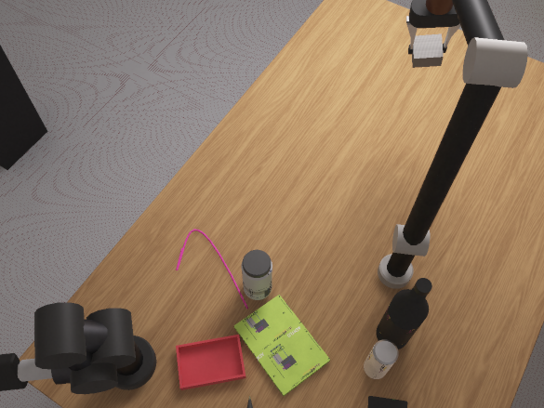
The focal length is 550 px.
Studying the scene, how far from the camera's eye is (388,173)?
5.015ft

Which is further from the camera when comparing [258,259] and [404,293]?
[258,259]

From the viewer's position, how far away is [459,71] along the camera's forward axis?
1.73m

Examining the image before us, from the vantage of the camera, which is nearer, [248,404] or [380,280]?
[248,404]

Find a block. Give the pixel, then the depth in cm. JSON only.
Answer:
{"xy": [427, 51], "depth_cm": 127.7}

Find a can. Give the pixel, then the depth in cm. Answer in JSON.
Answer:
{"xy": [380, 359], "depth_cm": 113.4}

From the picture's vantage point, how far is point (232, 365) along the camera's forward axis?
1254 millimetres

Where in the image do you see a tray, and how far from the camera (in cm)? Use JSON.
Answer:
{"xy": [210, 361], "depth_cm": 125.7}

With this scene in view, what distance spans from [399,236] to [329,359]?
12.72 inches

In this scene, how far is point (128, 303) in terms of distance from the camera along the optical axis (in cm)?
133.0

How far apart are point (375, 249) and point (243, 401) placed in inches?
19.50

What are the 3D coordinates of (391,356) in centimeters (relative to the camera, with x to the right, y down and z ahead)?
(24.5, 31.4, 113.7)

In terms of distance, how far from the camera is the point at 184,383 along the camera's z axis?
4.044 feet

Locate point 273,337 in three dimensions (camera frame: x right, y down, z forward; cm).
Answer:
(0.4, 31.0, 127.7)

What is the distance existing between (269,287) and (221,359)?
0.20 metres

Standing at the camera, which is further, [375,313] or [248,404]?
[375,313]

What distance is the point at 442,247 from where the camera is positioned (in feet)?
4.64

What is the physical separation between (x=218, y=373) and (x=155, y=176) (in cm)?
140.5

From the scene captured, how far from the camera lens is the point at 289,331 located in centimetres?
128.5

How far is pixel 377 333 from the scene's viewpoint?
4.225ft
